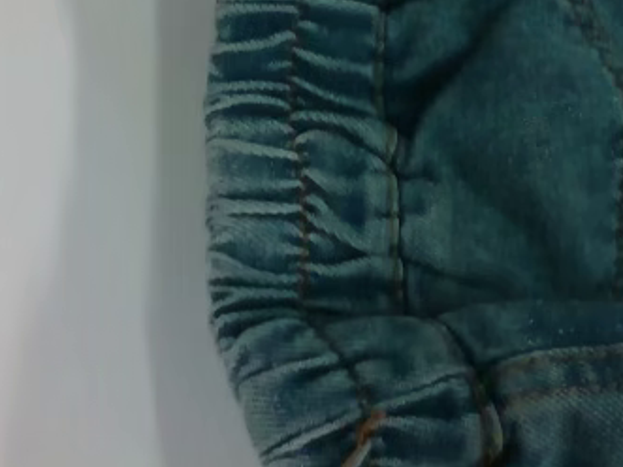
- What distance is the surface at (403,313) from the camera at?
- 0.228 meters.
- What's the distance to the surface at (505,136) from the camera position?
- 0.237 meters.
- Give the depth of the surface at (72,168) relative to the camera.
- 0.220 meters.
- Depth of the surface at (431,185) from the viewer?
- 0.231 meters.
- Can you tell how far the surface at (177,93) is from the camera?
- 0.231 meters.
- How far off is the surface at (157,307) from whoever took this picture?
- 0.221 meters.
